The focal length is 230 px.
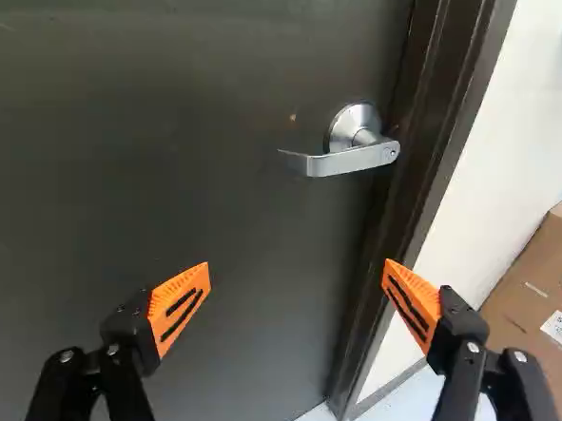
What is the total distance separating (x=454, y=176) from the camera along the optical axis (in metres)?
0.315

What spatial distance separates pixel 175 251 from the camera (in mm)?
281

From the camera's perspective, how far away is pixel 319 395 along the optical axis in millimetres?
774

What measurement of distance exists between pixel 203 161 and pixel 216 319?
0.261 meters

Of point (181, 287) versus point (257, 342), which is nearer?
point (181, 287)

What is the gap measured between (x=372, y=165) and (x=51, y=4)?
0.293m

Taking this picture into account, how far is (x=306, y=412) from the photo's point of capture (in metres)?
0.805

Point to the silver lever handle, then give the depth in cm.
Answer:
(345,160), 23.6 cm

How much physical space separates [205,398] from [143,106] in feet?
1.821

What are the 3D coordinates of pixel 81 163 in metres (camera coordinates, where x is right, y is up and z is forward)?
(-0.173, 0.040, 0.204)

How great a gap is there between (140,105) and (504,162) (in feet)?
1.740

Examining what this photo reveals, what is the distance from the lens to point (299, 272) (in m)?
0.400

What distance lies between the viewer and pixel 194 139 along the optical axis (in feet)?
0.762

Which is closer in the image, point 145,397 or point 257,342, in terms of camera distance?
point 145,397

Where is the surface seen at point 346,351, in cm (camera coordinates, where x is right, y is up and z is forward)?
(17.8, -38.3, 59.9)

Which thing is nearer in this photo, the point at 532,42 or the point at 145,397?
the point at 145,397

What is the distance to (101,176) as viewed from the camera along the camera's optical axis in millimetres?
215

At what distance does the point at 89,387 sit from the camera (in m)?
0.103
